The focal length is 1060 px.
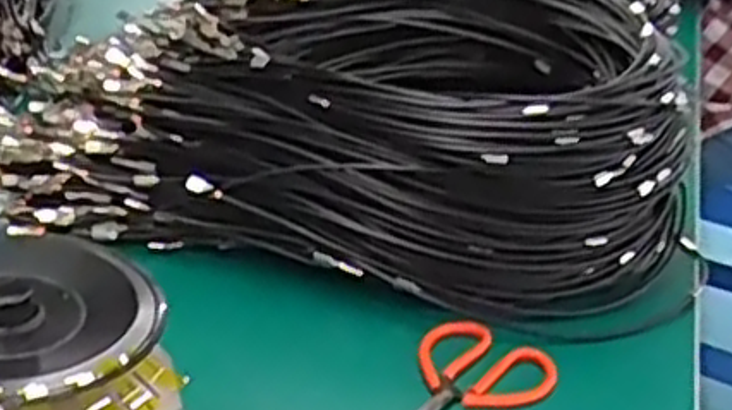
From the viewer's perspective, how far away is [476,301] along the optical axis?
27.64 inches

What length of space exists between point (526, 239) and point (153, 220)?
0.837 ft

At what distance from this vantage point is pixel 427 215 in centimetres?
69.5

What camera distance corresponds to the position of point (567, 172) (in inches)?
27.46

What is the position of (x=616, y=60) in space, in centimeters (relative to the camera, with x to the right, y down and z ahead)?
(19.1, -11.0, 83.4)

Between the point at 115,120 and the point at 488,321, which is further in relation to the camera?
the point at 115,120

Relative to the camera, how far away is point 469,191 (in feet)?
2.260

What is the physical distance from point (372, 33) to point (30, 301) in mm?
587

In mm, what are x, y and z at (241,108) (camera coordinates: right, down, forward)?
(-89, -68, 751)

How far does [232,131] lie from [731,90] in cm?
110.5

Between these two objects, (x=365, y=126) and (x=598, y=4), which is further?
(x=598, y=4)

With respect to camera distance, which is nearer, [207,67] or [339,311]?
[339,311]

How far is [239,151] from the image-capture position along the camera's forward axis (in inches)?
29.16

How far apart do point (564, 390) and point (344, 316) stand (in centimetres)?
14.4

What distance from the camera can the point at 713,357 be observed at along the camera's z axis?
71.81 inches

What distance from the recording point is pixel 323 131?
2.373ft

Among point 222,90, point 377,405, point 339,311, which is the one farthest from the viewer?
point 222,90

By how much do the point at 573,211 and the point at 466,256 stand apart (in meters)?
0.078

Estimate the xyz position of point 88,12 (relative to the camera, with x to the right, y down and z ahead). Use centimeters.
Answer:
(-33.9, -23.4, 128.4)

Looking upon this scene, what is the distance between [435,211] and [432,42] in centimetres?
27.3

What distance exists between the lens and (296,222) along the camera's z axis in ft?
2.319

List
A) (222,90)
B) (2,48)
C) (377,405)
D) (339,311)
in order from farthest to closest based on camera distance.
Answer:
(2,48)
(222,90)
(339,311)
(377,405)

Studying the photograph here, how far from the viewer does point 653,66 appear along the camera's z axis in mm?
759
